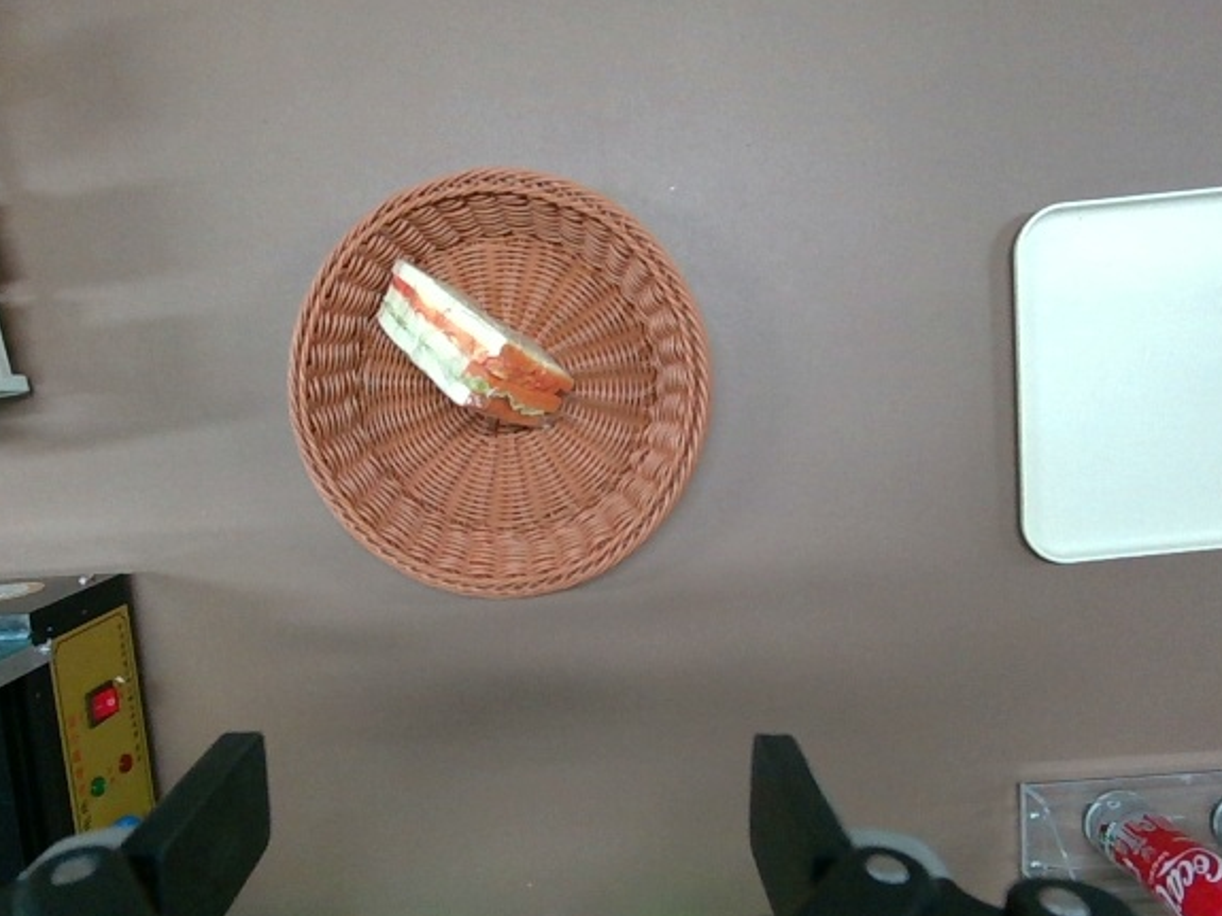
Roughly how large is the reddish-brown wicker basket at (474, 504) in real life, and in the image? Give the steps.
Actual span ~ 29.6 cm
Edge pixels: (499, 168), (499, 596)
Span in pixels = 596 - 168 = 428 px
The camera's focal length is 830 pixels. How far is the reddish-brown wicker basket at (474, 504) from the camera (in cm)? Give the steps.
Depth = focal length * actual span / span in pixels = 830 * 29.6 / 428 = 57.4 cm
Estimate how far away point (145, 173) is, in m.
0.61
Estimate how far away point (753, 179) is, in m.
0.60
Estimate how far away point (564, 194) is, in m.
0.56
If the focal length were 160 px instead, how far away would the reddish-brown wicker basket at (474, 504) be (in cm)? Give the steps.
Depth = focal length * actual span / span in pixels = 160 * 29.6 / 428 = 11.1 cm
